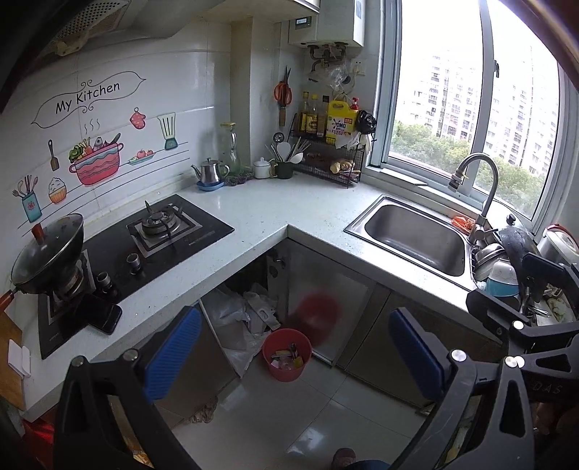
> Which is nearer to the camera, would you say: the dark phone seen at (x=107, y=316) or the gas hob seen at (x=163, y=226)?
the dark phone
> Is the spot at (x=220, y=291) less than 40cm away from where the picture was taken? Return a boolean.
false
> Quick one: depth of the bottle rack seen at (x=333, y=145)?
about 92.7cm
